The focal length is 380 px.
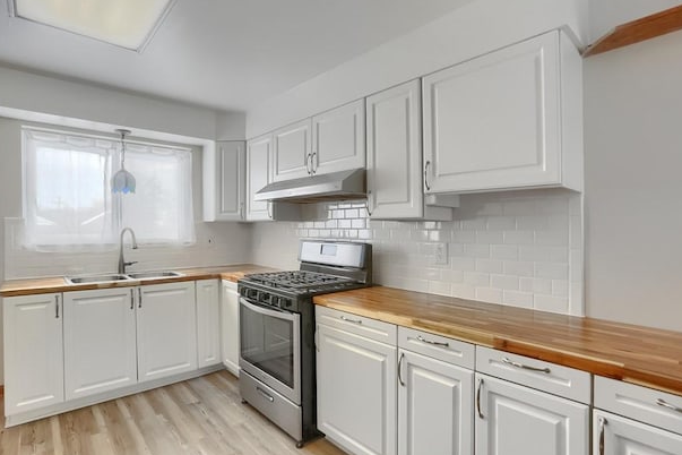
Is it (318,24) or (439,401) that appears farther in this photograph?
(318,24)

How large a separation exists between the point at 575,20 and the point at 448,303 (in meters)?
1.44

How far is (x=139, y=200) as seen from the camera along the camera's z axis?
11.4ft

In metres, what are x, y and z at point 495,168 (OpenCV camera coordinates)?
(0.72, -0.27, 1.76)

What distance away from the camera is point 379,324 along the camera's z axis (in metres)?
1.89

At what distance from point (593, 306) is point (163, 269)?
3418 mm

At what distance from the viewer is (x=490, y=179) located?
1.78 metres

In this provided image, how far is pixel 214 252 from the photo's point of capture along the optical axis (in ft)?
13.0

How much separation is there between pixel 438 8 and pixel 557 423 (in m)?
1.90

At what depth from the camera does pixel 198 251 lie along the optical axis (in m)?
3.85

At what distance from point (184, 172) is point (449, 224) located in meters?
2.74

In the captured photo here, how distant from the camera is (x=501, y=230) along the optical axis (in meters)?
2.05

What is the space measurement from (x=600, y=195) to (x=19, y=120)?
13.0 feet

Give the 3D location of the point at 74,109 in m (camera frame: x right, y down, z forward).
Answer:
(-2.05, -0.90, 2.85)

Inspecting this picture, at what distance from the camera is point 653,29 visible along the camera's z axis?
1.53 metres

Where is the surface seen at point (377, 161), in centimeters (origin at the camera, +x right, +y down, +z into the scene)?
(22, -41, 232)

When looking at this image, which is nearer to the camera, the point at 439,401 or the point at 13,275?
the point at 439,401

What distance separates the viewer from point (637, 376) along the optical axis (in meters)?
1.11

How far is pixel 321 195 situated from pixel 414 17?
1173 millimetres

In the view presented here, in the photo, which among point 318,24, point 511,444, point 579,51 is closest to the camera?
point 511,444

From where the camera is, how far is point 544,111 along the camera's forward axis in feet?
5.29

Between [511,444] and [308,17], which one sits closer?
[511,444]

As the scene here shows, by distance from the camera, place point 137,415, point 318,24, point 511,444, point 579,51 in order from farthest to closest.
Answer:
point 137,415
point 318,24
point 579,51
point 511,444
